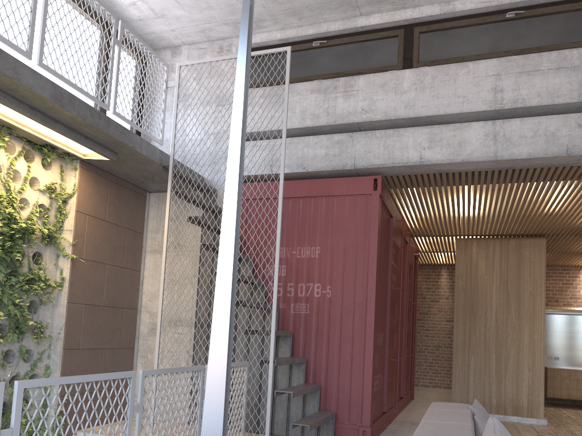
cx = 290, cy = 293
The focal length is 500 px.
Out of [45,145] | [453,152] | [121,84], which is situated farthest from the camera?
[121,84]

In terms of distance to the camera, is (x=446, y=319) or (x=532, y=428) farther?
(x=446, y=319)

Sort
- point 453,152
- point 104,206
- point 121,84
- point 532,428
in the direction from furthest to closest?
point 532,428 > point 121,84 > point 104,206 > point 453,152

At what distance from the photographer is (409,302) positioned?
8922 millimetres

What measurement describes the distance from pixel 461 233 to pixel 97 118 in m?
6.86

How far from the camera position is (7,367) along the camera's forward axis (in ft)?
16.0

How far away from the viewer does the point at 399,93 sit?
571cm

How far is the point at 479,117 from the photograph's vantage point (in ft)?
18.2

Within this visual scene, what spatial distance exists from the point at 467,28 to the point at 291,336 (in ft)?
13.2

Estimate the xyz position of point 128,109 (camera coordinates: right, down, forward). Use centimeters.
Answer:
(-214, -241, 655)

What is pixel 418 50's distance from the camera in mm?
5757

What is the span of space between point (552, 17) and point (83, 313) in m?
6.04

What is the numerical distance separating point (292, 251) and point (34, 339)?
2.97 meters

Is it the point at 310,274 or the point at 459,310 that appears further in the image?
the point at 459,310

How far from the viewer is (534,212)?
733 cm

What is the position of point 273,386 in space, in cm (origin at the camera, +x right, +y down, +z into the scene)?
(-20, 110, 587)

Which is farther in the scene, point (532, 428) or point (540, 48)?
point (532, 428)

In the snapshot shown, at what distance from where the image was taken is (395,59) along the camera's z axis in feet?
19.2

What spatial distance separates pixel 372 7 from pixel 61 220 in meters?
4.29

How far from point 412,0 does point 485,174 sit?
2.18 m

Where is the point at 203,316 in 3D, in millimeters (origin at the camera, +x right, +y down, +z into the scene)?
(-1106, 296, 6279)

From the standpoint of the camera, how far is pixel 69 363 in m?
5.40

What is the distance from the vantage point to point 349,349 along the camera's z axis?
5.75 m
